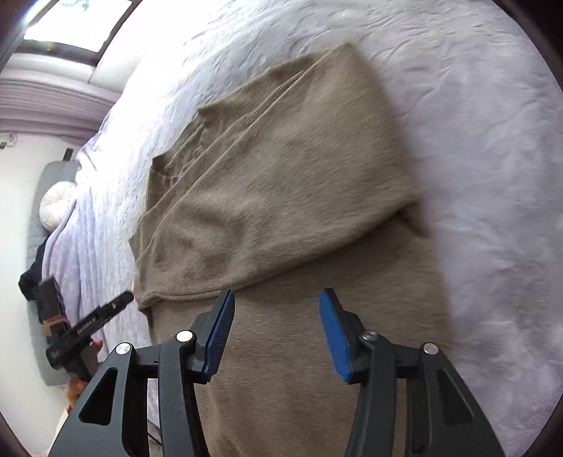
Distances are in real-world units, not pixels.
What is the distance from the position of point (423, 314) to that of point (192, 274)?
185 millimetres

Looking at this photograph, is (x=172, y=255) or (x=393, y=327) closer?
(x=393, y=327)

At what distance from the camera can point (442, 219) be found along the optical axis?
0.289 feet

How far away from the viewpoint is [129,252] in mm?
350

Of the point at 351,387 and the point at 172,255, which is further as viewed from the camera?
the point at 172,255

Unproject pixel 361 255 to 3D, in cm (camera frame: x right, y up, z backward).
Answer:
(4.7, -0.9, -11.4)

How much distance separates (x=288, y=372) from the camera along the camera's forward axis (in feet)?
0.428

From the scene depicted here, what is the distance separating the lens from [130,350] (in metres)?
0.060

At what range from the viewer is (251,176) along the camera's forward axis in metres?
0.155

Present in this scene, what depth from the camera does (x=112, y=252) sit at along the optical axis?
17.40 inches

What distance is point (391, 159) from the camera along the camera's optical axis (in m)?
0.102

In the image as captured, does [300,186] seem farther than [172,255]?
No

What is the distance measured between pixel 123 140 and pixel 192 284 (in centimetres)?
60.1

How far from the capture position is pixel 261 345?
0.145 metres

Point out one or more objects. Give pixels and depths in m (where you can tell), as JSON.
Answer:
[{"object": "white round cushion", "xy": [56, 204]}, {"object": "folded sleeve", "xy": [267, 225], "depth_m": 0.139}, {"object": "bedspread", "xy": [475, 140]}]

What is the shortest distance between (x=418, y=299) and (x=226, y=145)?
18.7cm

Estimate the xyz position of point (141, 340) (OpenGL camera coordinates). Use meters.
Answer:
(-0.251, -0.190, -0.317)

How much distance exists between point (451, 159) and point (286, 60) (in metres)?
0.159
